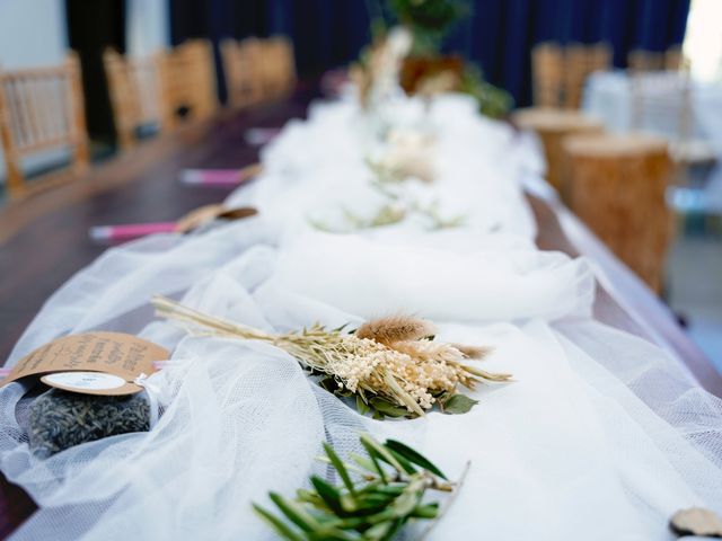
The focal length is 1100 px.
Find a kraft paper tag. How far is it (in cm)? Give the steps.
Location: (212, 215)
Endpoints: (176, 223), (257, 211)
Size in pixels = sqrt((257 - 176)^2 + (223 - 211)^2) = 82 px
Actual size: about 10.7 cm
Depth = focal length * actual size / size in pixels = 1100 * 10.7 / 82 = 143.5 cm
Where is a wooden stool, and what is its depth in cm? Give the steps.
Location: (624, 196)
Endpoints: (599, 135), (660, 290)
Size in pixels = sqrt((660 - 599)^2 + (290 - 135)^2) = 167 px
Actual size: about 44.3 cm
Depth = focal length * actual size / size in pixels = 1100 * 44.3 / 167 = 291.8 cm
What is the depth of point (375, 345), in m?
0.988
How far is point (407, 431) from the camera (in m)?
0.935
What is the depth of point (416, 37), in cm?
282.8
